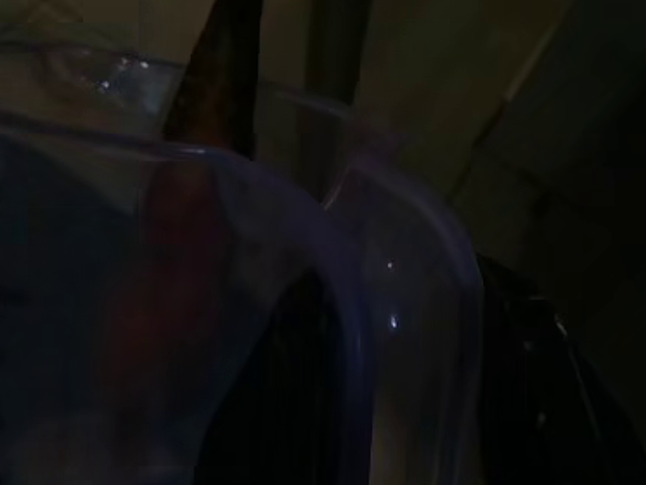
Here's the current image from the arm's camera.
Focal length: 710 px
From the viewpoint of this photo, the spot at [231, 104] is 13.9 cm away.
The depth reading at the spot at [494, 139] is 89.3 cm.
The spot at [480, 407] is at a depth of 8.9 cm.
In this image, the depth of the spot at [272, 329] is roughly 8.5 cm.
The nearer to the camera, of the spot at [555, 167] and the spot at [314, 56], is the spot at [314, 56].
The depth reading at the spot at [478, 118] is 91.6 cm.
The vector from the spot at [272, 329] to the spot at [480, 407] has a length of 2.8 cm.
